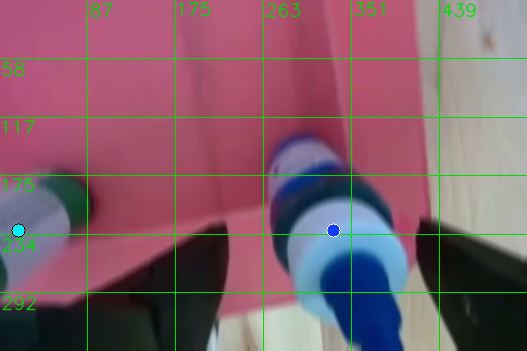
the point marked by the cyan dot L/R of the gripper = left
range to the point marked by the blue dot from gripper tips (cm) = 3.3
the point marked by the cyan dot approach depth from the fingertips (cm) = 0.8
